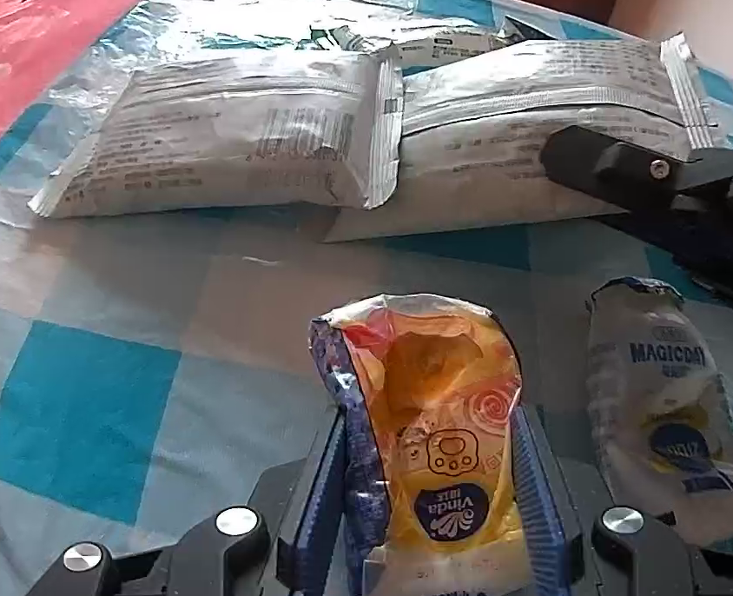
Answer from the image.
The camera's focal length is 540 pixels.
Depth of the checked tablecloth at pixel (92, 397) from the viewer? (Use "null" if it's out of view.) around 5.6 inches
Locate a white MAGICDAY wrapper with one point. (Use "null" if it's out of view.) (665, 406)
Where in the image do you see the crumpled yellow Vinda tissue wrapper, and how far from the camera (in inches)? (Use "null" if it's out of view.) (431, 362), 4.8 inches
